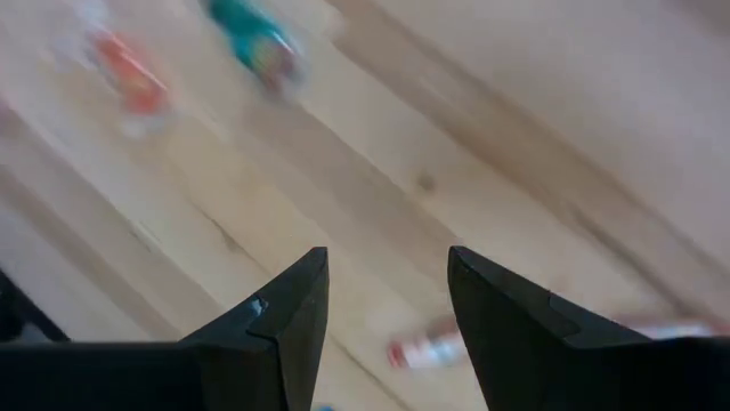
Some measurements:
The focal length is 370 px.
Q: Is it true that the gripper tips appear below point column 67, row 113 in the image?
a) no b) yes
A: b
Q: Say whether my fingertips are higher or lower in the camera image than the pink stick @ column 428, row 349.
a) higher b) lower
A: a
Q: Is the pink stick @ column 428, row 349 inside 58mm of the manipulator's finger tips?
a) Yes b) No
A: b
